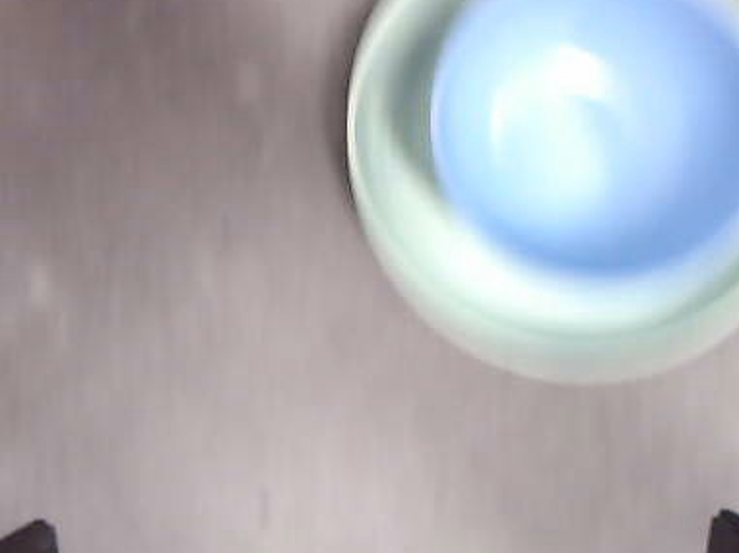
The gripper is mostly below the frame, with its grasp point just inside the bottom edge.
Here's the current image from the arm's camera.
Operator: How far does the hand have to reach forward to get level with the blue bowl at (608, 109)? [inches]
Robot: Approximately 11.7 in.
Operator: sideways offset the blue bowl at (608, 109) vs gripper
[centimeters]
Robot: Roughly 9.7 cm right.
